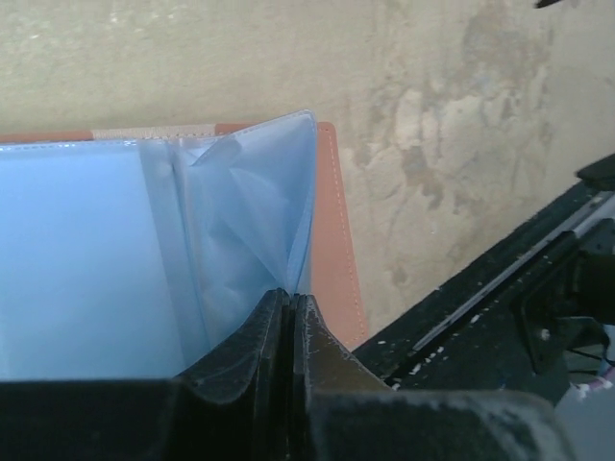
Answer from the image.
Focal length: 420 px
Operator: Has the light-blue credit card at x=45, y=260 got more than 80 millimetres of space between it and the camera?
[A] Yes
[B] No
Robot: A
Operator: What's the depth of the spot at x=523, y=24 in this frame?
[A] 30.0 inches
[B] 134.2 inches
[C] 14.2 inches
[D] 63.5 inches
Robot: C
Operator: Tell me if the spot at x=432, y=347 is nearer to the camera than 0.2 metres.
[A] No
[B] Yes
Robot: A
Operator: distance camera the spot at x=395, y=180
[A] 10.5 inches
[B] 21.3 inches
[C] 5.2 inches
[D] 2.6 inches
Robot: A
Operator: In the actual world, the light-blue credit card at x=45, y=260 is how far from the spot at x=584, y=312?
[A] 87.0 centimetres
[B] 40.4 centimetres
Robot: B
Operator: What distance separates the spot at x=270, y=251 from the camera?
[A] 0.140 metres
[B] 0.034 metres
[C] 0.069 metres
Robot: A
